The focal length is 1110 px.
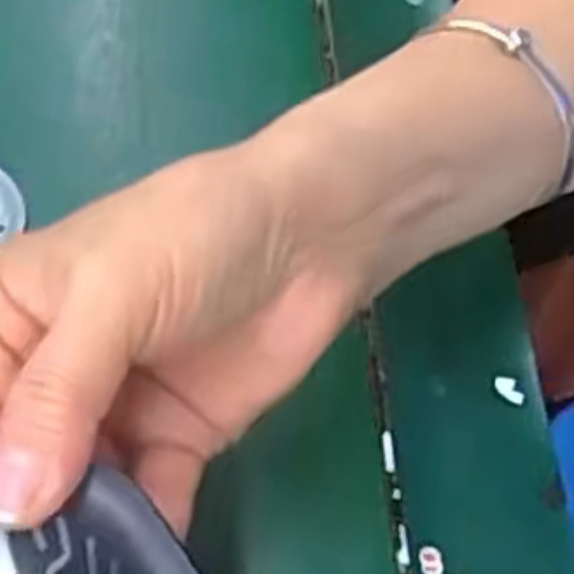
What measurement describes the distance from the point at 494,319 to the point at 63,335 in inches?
6.78

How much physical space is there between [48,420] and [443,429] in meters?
0.17

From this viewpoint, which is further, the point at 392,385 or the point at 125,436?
the point at 392,385

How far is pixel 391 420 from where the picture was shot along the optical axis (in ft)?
1.20

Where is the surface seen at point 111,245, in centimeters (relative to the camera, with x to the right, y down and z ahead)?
(-4.0, -0.9, 24.7)

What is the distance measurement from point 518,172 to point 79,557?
0.17 metres

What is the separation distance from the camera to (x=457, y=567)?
1.123 feet

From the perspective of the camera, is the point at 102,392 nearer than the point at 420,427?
Yes

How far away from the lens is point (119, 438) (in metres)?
0.28

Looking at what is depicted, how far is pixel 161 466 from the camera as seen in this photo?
0.922 feet

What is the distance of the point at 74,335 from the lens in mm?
236

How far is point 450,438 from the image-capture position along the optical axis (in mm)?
361

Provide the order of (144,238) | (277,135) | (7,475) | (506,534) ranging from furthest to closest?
(506,534) → (277,135) → (144,238) → (7,475)

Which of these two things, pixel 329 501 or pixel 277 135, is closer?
pixel 277 135

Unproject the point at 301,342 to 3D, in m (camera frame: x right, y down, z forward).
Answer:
(0.004, 0.014, 0.280)

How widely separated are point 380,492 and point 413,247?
3.80 inches

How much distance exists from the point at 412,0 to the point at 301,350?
21.2 cm

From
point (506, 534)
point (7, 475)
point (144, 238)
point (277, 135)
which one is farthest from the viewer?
point (506, 534)

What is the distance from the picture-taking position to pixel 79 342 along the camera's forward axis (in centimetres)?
23.5

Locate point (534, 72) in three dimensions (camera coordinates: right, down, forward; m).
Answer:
(0.069, -0.060, 0.316)

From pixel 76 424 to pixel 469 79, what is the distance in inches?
5.98

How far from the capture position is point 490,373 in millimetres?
371

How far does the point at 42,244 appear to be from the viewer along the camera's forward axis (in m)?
0.27
